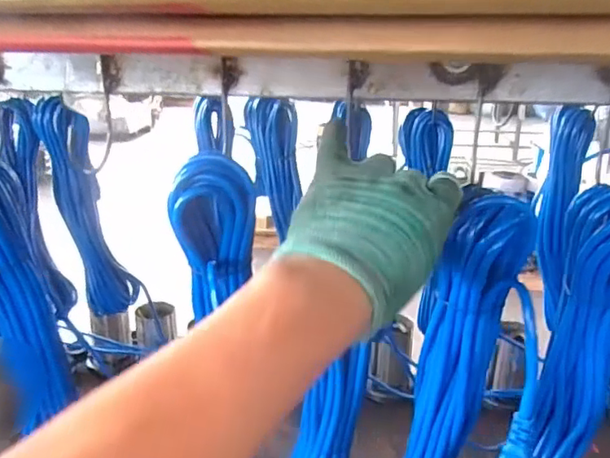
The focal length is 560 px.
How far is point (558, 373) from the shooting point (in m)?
0.465

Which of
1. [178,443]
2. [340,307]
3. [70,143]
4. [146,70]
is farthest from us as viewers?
[70,143]

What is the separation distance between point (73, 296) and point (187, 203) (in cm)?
60.2

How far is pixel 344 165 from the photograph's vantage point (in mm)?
382

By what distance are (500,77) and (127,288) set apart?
0.704m

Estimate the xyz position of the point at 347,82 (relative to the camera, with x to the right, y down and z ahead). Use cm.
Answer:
(3.3, -11.4, 43.5)

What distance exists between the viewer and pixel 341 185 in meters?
0.348

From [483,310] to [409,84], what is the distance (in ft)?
0.599

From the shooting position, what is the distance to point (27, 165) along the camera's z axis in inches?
33.68

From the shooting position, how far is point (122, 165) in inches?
40.84

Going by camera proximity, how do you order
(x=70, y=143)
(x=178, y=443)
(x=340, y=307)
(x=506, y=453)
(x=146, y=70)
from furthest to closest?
(x=70, y=143) > (x=146, y=70) > (x=506, y=453) > (x=340, y=307) > (x=178, y=443)

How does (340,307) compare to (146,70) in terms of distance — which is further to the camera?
(146,70)

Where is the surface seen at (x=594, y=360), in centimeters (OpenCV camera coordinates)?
(23.3, 10.6, 45.1)

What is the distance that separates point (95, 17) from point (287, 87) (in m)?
0.260

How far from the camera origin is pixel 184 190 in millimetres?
406

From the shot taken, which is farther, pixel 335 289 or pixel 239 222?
pixel 239 222

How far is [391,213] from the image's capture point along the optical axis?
1.079ft

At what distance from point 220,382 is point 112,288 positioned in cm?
72.3

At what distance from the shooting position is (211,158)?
0.407 meters

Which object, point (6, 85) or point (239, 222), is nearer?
point (239, 222)

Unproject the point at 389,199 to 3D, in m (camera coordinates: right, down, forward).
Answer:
(0.051, -0.018, 0.337)

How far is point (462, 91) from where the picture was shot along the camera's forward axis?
430mm
